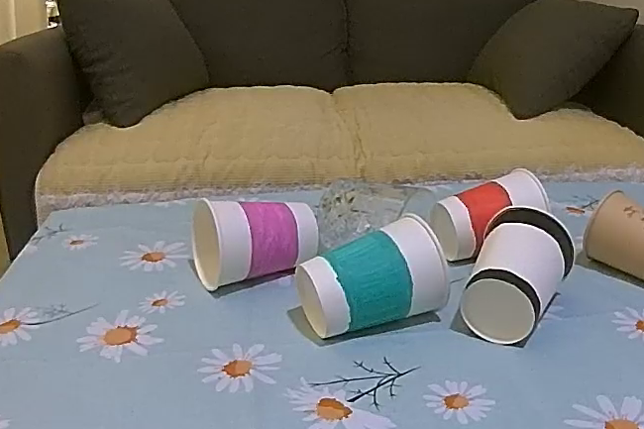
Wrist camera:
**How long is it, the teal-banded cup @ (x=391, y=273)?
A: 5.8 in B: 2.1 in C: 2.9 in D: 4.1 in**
D

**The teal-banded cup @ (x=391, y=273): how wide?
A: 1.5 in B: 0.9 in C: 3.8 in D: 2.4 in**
D

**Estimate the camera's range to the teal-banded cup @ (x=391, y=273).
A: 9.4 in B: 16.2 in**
B

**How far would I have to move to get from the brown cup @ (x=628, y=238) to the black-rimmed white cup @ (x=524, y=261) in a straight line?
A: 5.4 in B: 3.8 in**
A

